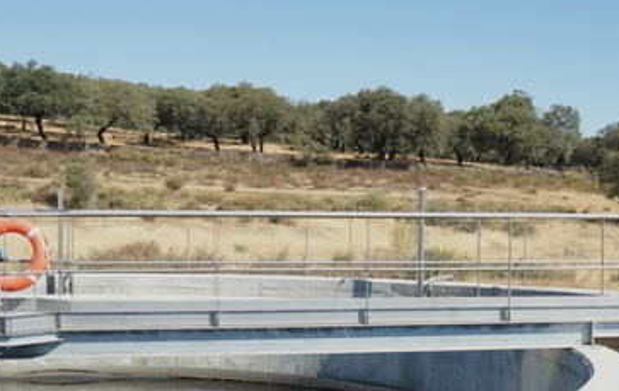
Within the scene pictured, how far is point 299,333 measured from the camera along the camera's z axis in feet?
42.4

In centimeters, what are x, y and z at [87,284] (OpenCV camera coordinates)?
(-427, 174, 2213)

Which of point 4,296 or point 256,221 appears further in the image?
point 256,221

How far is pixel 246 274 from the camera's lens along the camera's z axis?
74.0 ft

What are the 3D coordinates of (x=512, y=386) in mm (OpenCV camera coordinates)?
(2710, 2556, 14629)

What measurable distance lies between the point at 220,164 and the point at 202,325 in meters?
56.4

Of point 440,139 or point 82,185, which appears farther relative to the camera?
point 440,139

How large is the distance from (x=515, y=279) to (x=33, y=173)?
116 ft

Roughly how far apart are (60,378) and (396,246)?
36.4 feet

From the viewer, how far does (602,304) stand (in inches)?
557

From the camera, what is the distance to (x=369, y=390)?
17.6m

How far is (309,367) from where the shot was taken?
18539mm

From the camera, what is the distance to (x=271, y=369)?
18900mm

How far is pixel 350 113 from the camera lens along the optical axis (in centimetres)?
7736

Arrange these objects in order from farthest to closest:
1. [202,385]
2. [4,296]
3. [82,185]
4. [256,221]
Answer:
[82,185] > [256,221] > [202,385] > [4,296]

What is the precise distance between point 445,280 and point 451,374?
3.27 m

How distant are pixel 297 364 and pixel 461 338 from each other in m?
5.78

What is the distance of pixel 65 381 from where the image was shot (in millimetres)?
19301

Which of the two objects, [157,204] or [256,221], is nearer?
[256,221]

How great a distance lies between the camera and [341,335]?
13.0 metres

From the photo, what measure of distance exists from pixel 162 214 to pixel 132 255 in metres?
17.6

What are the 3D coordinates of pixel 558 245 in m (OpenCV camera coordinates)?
(8.34, 1.64, 36.77)

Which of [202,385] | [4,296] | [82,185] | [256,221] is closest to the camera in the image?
[4,296]
